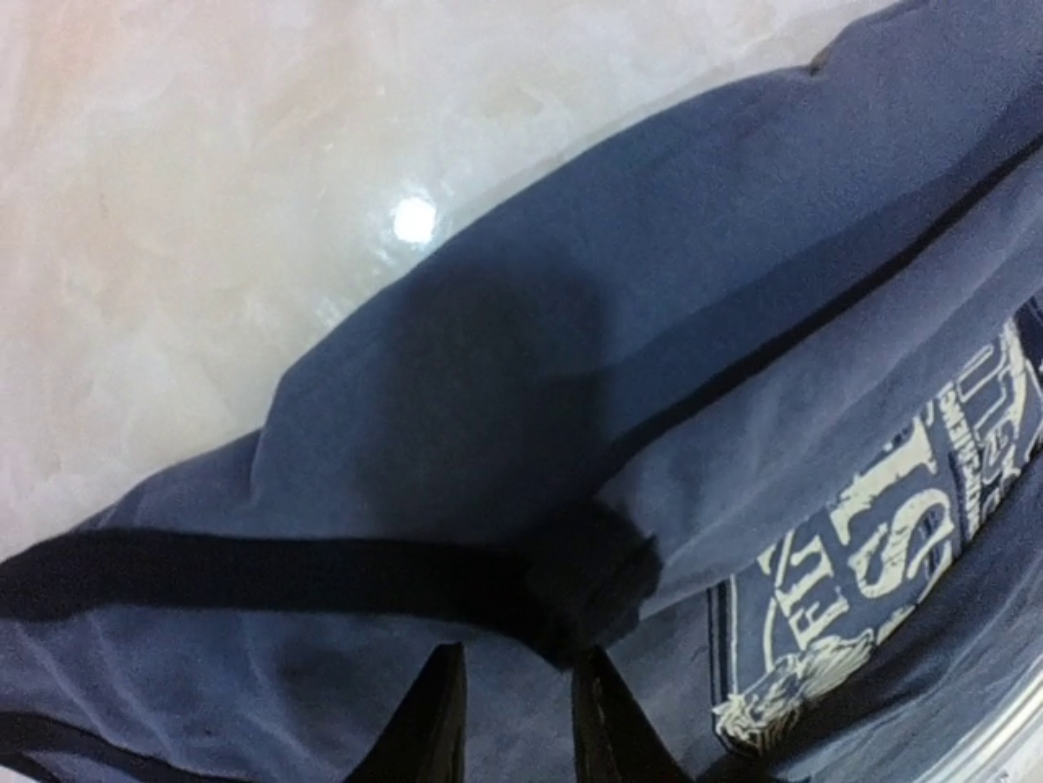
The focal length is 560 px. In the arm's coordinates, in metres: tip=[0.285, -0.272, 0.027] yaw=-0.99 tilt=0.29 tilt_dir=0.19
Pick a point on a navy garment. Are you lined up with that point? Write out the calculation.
Navy garment: at (696, 322)
Going straight down, the gripper lands at: (509, 616)
Error right in the image ≈ 0.040 m
Error up in the image ≈ 0.061 m
Image right, in the arm's axes = (cos(yaw), sin(yaw)) = (cos(-0.99), sin(-0.99)) = (0.549, -0.836)
Image up, in the arm's axes = (-sin(yaw), cos(yaw)) = (0.836, 0.549)
Move = error right × image right + error up × image up = 0.040 × (0.549, -0.836) + 0.061 × (0.836, 0.549) = (0.073, 0.000) m
Target = tip + move = (0.285, -0.272) + (0.073, 0.000) = (0.358, -0.272) m
Distance to move = √(0.073² + 0.000²) = 0.073 m
Lined up (within 0.02 m)? 0.073 ≥ 0.02, so no
